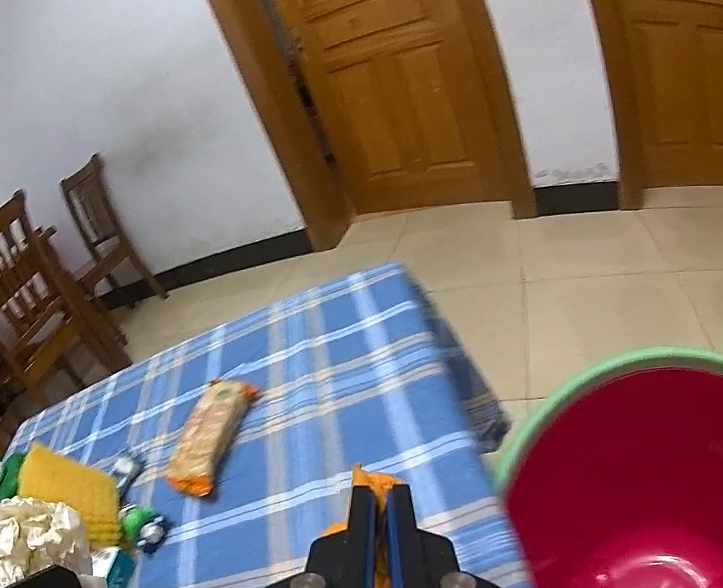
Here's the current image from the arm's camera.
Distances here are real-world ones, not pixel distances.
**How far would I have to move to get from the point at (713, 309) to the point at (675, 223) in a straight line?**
1.8 ft.

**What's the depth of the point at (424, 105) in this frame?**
6.0 ft.

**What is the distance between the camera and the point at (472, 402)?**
1.8 ft.

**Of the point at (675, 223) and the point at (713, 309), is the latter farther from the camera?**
No.

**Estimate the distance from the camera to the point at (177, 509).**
0.9 ft.

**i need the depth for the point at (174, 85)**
5.7 ft.

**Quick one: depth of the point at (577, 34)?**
4.1 ft.

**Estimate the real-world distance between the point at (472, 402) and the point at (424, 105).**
5.3 ft.

